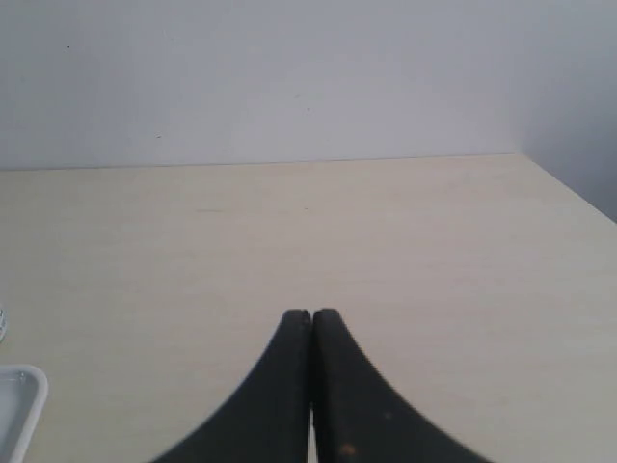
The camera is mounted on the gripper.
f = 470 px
Is the tray @ (21, 410) beyond where the jaws end up after a 10 centimeters advance along their pointing direction?
Options: Yes | No
Yes
Is the tray @ (21, 410) located at the right of the gripper, in this picture?
Options: Yes | No
No
